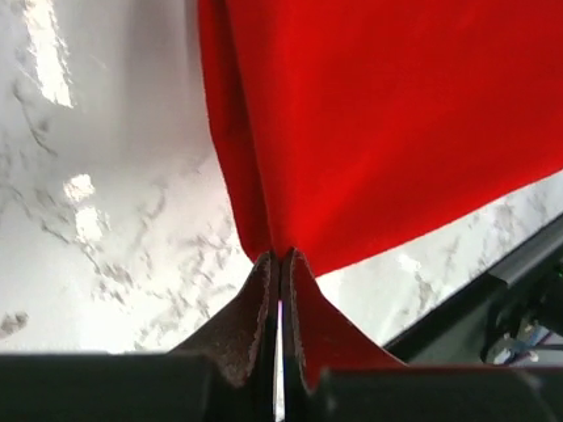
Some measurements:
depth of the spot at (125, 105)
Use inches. 6.3 inches
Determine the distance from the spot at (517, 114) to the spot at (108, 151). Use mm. 158 millimeters
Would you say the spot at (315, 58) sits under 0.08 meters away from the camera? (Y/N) N
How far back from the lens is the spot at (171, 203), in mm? 186 millimeters
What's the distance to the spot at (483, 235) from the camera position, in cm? 38.4 centimeters
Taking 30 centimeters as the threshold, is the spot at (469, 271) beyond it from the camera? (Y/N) Y
